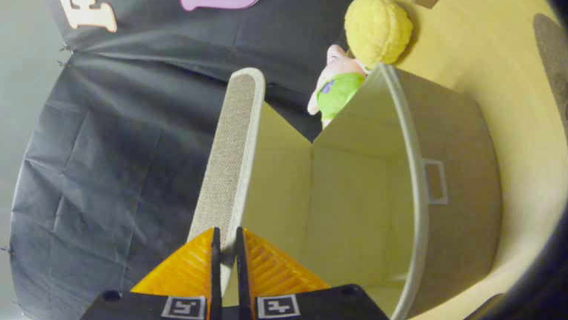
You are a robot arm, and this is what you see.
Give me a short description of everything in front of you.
My gripper's orange fingers are at the rim of an open, empty-looking fabric bin with a light interior. Beside the bin are a yellow fuzzy item and a pink and green plush-looking item on a pale yellowish surface. A dark, creased sheet hangs behind them, with parts of colored letter-like shapes near the edge of the view.
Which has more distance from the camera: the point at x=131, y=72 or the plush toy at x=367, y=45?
The point at x=131, y=72, it's more distant.
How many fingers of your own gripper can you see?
Two fingers
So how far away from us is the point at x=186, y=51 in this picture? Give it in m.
The camera is 0.884 m from the point at x=186, y=51.
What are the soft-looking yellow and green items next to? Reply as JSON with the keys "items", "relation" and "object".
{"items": "soft-looking yellow and green items", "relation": "next to", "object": "open fabric bin"}
